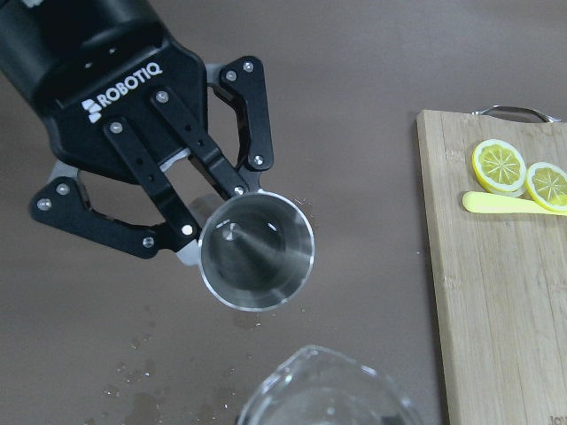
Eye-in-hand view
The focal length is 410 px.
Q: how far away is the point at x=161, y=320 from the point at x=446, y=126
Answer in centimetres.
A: 34.3
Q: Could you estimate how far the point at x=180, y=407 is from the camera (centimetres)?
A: 33.0
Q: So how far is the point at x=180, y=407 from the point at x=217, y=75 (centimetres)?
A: 26.2
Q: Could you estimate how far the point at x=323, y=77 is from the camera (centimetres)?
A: 45.2
